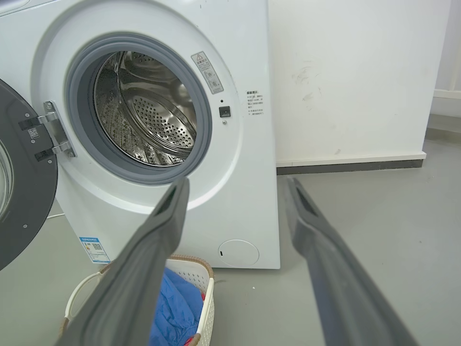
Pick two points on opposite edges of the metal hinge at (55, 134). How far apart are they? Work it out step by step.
Physical span ≈ 11.5 cm
Edge pixels: (43, 105), (63, 152)
Span in the image = √((63 - 43)² + (152 - 105)²) = 51 px
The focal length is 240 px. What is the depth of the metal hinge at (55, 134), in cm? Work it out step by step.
Depth = focal length · physical span / span in the image = 240 · 11.5 / 51 = 54.1 cm
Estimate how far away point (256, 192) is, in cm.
54.7
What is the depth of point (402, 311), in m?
0.542
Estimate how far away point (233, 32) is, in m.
0.402
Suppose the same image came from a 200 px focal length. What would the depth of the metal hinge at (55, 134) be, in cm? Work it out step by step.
Depth = focal length · physical span / span in the image = 200 · 11.5 / 51 = 45.1 cm
